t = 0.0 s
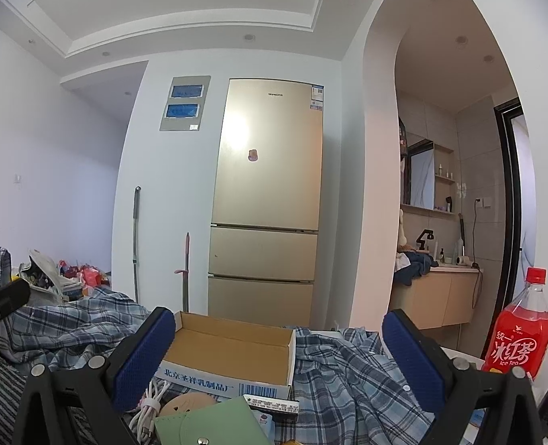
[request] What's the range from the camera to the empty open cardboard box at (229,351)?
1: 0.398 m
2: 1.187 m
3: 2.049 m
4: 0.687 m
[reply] 1
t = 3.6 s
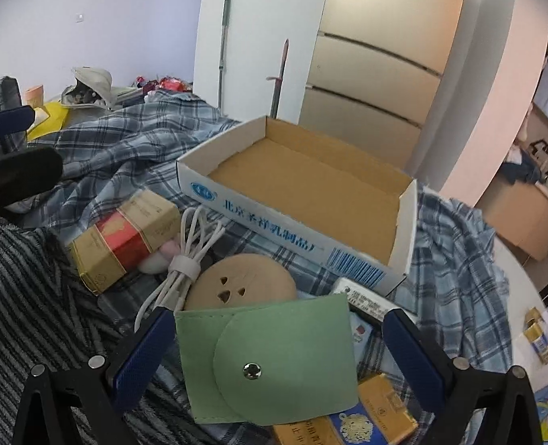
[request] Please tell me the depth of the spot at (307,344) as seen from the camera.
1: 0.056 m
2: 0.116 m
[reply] 2
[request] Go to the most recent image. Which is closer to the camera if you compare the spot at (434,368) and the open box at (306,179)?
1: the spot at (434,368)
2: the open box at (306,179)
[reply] 1
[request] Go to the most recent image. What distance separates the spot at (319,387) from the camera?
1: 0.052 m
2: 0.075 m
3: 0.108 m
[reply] 3
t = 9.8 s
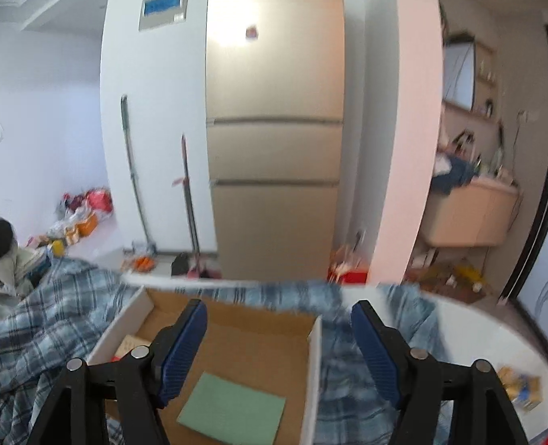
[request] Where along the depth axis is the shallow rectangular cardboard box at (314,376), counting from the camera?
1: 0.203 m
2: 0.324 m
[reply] 1
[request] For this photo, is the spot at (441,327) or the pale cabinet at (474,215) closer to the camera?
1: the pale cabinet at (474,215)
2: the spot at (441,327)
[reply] 2
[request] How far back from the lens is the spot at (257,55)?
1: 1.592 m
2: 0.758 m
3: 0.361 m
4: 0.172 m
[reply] 2
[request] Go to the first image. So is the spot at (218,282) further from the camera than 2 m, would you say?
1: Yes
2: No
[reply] 2
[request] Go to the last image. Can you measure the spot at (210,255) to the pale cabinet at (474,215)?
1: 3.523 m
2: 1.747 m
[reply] 2
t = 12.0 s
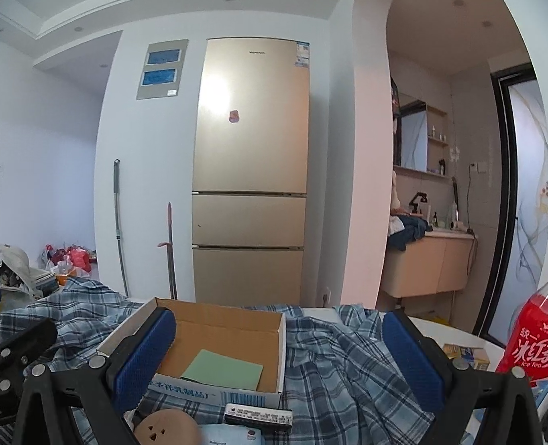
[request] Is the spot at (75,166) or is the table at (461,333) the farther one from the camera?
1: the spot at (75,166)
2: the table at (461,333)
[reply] 1
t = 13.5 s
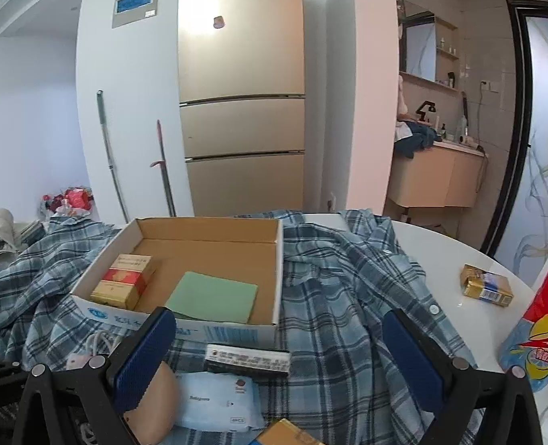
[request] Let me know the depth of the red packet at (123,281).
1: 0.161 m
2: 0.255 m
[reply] 2
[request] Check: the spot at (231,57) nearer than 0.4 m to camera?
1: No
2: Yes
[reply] 1
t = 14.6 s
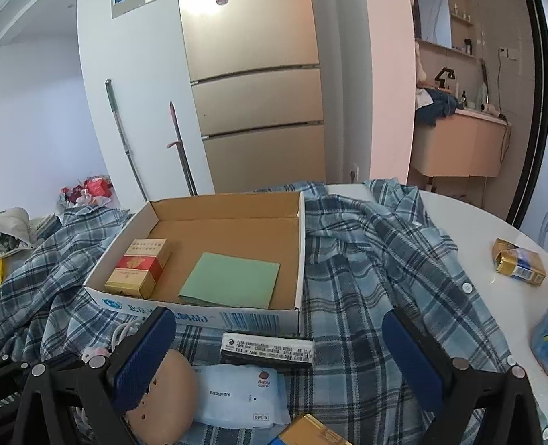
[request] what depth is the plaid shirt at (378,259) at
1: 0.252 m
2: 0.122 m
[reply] 1
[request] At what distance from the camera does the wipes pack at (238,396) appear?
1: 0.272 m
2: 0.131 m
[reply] 2
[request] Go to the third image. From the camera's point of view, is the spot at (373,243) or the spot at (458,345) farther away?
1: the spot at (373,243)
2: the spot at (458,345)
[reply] 1
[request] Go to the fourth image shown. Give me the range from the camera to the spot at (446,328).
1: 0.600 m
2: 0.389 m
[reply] 2
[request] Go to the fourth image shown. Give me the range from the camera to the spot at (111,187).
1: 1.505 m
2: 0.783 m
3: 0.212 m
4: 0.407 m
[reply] 1
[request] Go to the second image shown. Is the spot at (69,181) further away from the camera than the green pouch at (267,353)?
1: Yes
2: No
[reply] 1
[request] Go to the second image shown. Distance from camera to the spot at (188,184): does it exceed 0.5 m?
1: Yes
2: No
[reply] 2
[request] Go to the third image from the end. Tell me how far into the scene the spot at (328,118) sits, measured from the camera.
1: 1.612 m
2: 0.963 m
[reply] 1
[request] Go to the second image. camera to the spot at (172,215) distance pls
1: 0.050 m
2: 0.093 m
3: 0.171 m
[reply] 3
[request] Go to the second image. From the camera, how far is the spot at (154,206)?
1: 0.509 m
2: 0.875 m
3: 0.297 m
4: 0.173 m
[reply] 4
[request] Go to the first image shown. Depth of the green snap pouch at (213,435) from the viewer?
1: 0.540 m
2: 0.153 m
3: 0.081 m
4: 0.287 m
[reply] 2
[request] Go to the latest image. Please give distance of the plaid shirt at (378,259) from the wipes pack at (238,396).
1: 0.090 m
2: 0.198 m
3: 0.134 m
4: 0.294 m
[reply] 2
